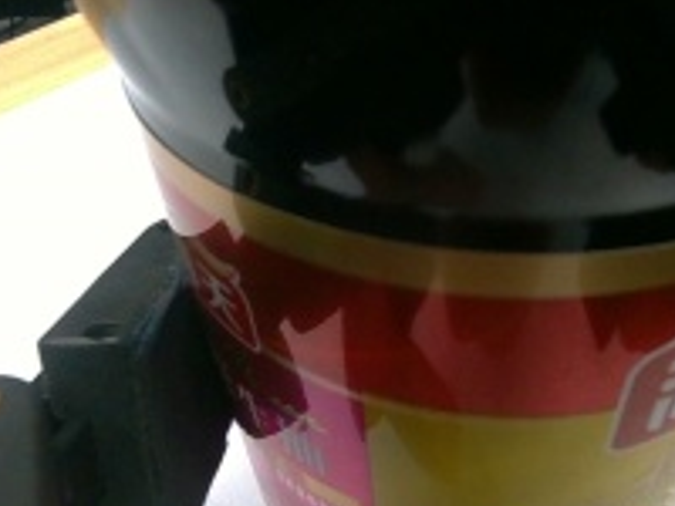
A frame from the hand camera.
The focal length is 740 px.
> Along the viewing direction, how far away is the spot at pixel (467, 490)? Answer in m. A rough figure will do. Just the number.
0.07
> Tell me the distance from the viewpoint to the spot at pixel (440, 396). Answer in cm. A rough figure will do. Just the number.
6
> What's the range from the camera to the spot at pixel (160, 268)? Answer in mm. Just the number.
91
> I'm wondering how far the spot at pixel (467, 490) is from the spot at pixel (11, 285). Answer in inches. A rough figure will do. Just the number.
8
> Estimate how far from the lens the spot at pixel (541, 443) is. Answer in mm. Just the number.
62
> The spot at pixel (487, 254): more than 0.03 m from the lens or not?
yes
